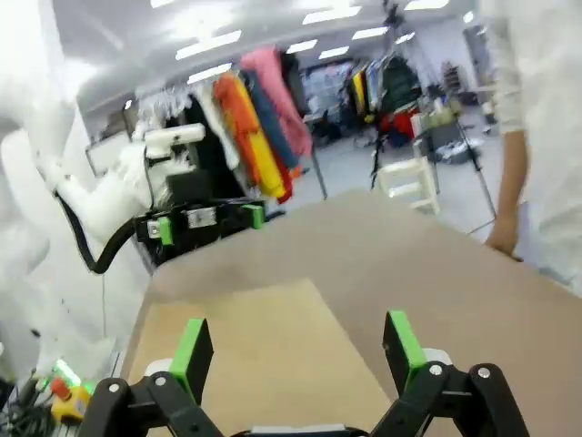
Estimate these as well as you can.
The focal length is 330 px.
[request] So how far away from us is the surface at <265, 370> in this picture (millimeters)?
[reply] The camera is separated from the surface at <265, 370> by 246 millimeters.
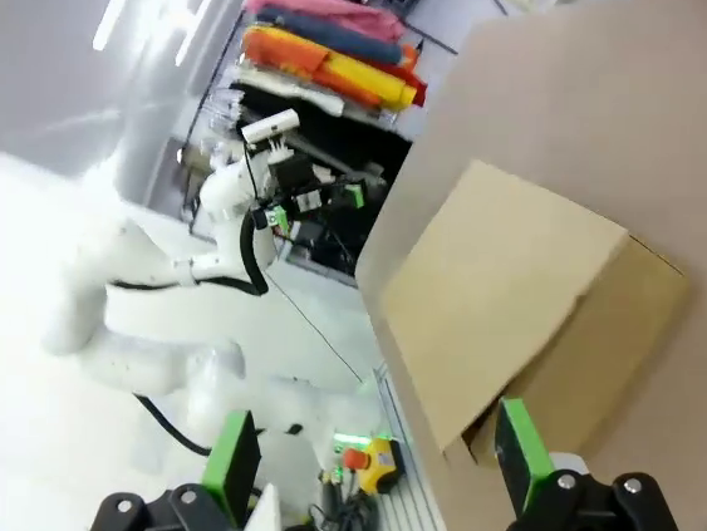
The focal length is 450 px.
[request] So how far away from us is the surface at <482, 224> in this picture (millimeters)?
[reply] The camera is separated from the surface at <482, 224> by 382 millimeters.
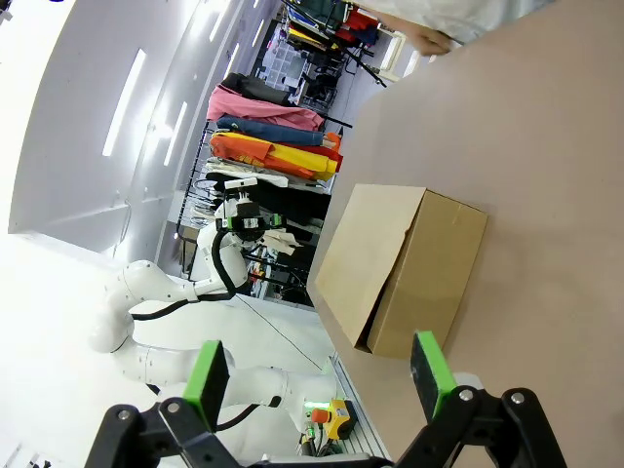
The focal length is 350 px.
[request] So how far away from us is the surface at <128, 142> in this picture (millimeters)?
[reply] The camera is separated from the surface at <128, 142> by 3325 millimeters.
